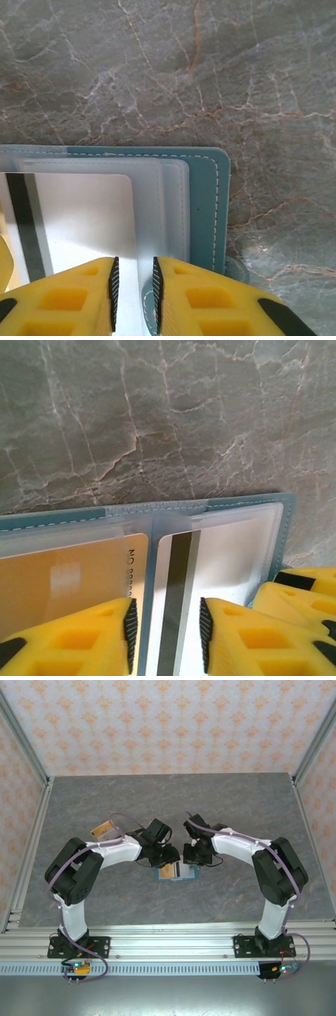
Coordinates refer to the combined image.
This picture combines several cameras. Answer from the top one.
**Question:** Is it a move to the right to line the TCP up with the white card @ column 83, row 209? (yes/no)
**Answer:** no

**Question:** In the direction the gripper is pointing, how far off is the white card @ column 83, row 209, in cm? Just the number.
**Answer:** 2

